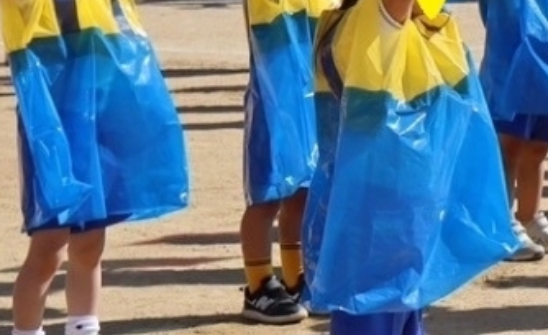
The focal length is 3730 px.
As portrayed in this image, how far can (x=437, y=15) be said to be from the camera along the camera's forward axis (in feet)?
30.7

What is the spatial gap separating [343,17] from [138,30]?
8.10 feet

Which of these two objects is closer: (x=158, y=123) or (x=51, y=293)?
(x=158, y=123)

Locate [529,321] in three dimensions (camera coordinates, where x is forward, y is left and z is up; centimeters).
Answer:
(1328, -91, -55)

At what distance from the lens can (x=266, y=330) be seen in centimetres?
1315

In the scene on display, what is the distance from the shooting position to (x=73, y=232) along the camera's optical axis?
38.3ft

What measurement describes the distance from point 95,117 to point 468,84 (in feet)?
7.39

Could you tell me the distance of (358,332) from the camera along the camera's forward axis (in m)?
9.18

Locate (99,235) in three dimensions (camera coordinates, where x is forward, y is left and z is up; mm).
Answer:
(11679, 546, -213)

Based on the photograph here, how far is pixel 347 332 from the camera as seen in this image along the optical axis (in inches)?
363

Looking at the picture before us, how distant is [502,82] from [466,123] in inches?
203

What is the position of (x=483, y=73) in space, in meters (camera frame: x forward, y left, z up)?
(14.66, -0.82, 0.37)

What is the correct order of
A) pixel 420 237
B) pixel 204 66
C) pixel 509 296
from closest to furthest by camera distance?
1. pixel 420 237
2. pixel 509 296
3. pixel 204 66

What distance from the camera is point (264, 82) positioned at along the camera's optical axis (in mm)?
13157

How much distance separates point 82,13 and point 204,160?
7.39 meters

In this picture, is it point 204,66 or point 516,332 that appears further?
point 204,66

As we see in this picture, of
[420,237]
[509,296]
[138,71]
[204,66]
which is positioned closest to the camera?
[420,237]

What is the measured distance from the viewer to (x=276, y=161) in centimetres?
1309

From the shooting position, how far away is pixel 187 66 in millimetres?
23906

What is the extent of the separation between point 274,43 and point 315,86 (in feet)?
11.7

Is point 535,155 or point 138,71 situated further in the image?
point 535,155

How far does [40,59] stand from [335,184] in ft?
7.69

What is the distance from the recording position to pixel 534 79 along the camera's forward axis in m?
14.5
